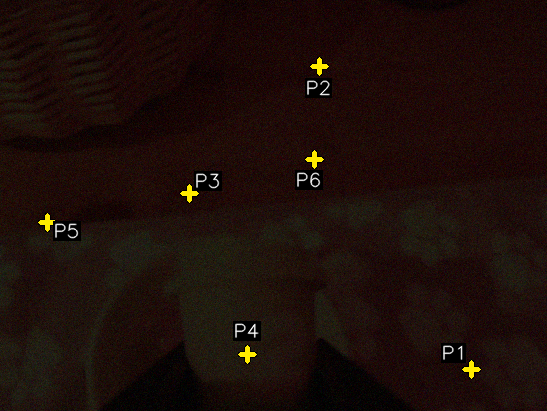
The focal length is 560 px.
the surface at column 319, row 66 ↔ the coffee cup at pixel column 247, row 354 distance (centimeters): 24.0
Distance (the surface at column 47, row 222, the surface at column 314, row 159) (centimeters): 13.8
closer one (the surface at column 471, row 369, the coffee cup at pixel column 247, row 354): coffee cup at pixel column 247, row 354
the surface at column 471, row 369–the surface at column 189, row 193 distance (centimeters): 15.6
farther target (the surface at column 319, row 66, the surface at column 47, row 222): surface at column 319, row 66
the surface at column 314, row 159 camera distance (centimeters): 29.8
